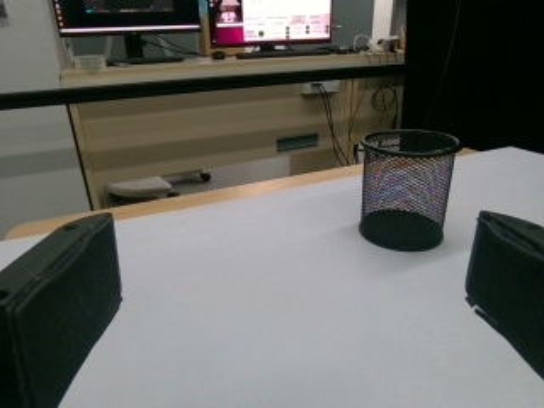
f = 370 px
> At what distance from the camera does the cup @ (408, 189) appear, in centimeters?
Looks like 32.8 centimeters.
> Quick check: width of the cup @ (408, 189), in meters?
0.075 meters
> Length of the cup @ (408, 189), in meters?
I make the cup @ (408, 189) about 0.126 meters.
